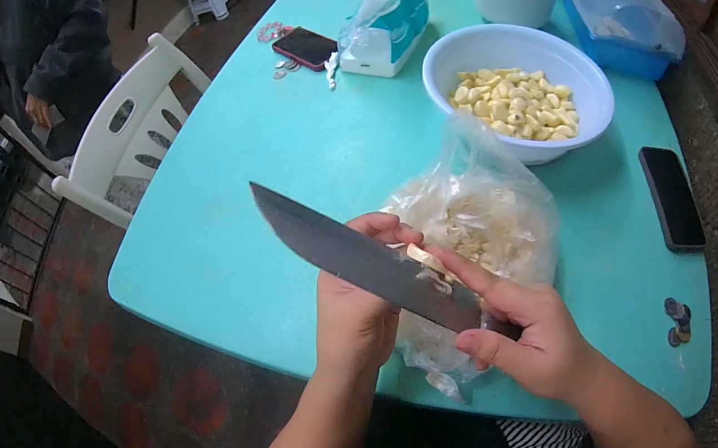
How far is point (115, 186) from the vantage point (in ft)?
3.013

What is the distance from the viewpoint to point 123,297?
0.429 metres

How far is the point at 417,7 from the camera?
21.03 inches

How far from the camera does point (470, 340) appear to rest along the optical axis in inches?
7.49

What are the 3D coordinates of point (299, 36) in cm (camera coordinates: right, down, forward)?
(-13.3, -39.7, 64.3)

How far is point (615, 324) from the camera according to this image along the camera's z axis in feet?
0.970

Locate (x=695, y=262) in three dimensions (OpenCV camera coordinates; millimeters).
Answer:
(444, 43, 289)

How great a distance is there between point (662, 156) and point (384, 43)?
1.555 ft

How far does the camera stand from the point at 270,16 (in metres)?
0.714

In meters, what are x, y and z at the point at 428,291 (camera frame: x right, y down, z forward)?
(0.041, 0.040, 0.200)

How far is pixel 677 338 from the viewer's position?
0.258 m

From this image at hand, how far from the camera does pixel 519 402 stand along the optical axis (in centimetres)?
28.5

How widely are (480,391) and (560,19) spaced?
72.5 cm

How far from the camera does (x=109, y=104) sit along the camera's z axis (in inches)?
21.72
